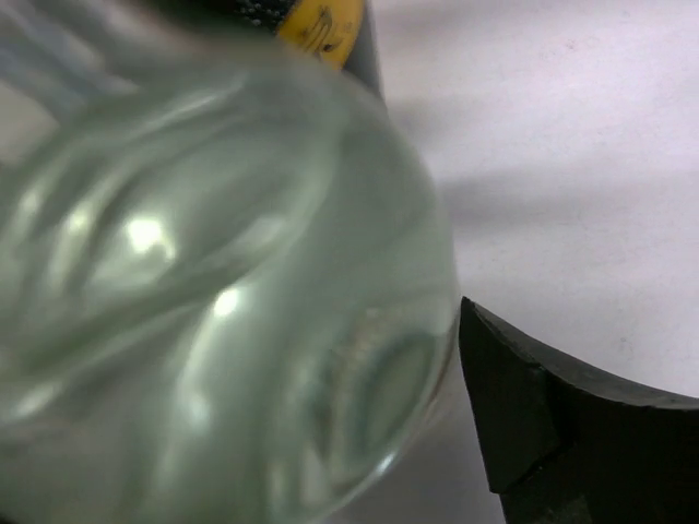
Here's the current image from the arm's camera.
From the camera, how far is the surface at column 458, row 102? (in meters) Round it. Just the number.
0.19
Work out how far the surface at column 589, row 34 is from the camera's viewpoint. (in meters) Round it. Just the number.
0.19
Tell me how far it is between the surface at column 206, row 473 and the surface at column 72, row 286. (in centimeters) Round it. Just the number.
8
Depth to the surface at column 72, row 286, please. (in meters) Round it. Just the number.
0.15
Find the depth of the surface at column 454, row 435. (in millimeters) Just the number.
145
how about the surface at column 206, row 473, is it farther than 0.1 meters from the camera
Yep.
